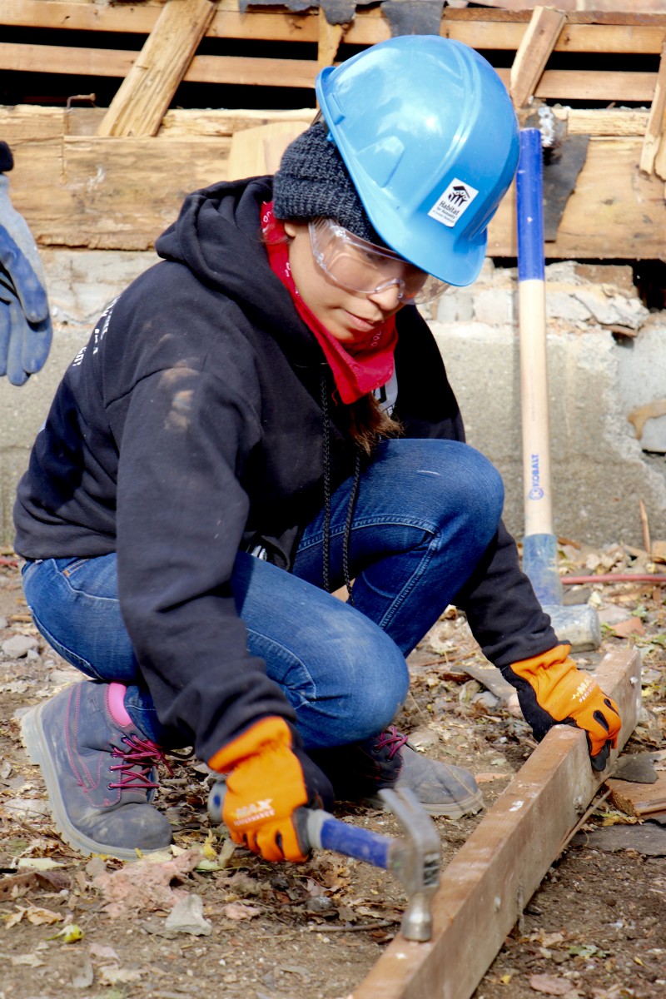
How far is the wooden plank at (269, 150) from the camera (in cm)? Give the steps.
Opposite edges: (231, 138), (307, 127)
True size ≈ 31.9 cm
Size in the image = √((307 - 231)² + (138 - 127)²) = 77 px
Focal length ≈ 1010 px
Depth = focal length × true size / size in the image = 1010 × 31.9 / 77 = 418.4 cm
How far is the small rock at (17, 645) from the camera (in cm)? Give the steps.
Opposite edges: (2, 652), (37, 640)
True size ≈ 12.6 cm
Size in the image = √((37 - 2)² + (652 - 640)²) = 37 px
Depth = focal length × true size / size in the image = 1010 × 12.6 / 37 = 343.9 cm
